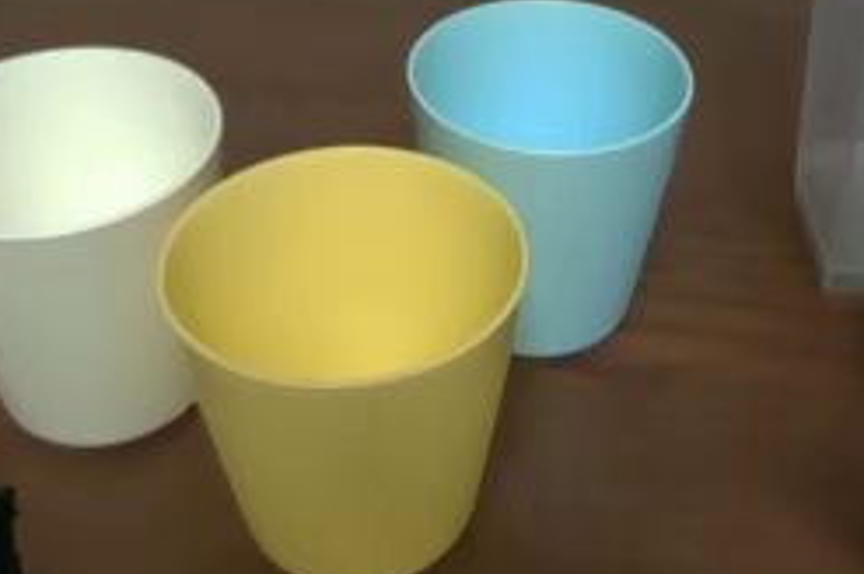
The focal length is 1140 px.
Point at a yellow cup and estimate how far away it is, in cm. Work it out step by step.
Pixel: (344, 260)
Edges: (303, 157), (443, 552)
Apparent size = sqrt((443 - 303)^2 + (552 - 157)^2) = 419 px
Physical size ≈ 10.0 cm
Distance = focal length * physical size / apparent size = 1140 * 10.0 / 419 = 27.2 cm
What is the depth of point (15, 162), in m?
0.301
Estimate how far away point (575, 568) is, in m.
0.277
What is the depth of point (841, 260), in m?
0.363
